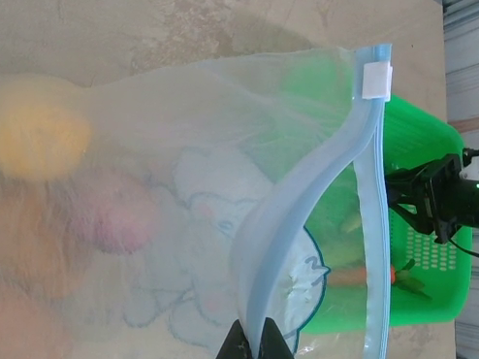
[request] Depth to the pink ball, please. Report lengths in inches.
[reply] 13.1 inches.
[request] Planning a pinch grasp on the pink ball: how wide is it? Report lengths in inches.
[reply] 2.9 inches.
